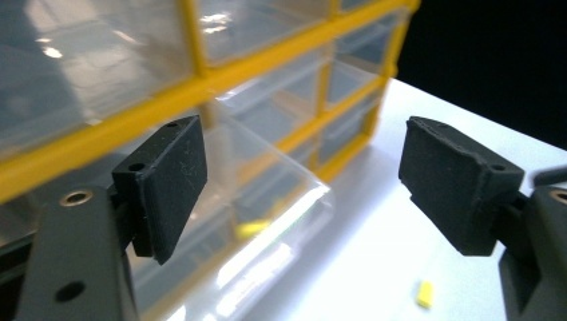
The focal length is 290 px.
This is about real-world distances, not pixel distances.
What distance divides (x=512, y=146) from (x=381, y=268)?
0.327m

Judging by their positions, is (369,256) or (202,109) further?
(369,256)

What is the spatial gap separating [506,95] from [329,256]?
0.776 m

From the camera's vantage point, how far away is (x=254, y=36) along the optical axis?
0.610ft

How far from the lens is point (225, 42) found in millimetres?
171

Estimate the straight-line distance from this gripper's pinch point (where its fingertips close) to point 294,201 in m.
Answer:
0.036

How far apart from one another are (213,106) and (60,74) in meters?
0.075

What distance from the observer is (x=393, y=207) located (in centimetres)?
36.7

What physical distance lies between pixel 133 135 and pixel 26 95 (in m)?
0.043

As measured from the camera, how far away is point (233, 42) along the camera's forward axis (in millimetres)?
176

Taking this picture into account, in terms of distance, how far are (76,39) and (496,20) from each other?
0.937m

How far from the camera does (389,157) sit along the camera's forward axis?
43.0cm

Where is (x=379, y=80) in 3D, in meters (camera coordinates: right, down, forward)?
(0.118, -0.099, 0.358)

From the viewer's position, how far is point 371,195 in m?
0.379

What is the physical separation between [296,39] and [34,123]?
16.1 centimetres

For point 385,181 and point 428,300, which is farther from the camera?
point 385,181

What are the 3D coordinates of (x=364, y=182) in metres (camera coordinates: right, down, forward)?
(0.109, 0.030, 0.394)

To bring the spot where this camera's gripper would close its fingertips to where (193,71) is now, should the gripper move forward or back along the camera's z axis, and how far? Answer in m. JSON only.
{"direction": "forward", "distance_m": 0.055}

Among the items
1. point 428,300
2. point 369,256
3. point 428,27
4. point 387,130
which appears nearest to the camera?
point 428,300

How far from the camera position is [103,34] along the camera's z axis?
12.8cm

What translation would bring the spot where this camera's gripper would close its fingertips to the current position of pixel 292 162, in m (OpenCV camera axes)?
(0.000, 0.006, 0.037)

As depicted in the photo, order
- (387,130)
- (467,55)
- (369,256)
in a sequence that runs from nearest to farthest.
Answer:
(369,256)
(387,130)
(467,55)

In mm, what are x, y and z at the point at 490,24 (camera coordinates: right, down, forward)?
(541, -357, 754)

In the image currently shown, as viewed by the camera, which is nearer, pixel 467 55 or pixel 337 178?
pixel 337 178

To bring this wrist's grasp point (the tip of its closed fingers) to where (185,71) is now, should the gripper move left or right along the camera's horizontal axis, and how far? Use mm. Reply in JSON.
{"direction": "left", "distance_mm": 59}

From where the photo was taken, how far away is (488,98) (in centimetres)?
81.8

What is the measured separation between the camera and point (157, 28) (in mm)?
141
